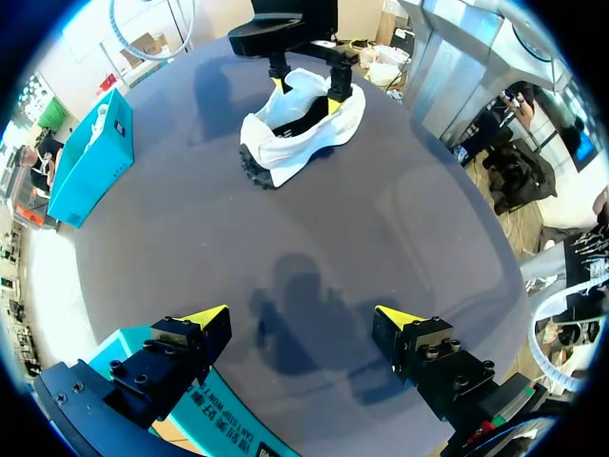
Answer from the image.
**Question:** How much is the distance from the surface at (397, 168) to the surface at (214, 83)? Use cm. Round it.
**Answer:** 55

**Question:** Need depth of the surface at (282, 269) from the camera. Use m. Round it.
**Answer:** 0.29

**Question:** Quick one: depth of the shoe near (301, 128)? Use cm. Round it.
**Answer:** 31

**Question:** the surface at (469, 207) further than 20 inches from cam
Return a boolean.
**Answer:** false

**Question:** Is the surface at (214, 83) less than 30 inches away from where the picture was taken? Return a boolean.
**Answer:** true

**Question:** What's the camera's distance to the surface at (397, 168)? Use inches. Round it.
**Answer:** 13

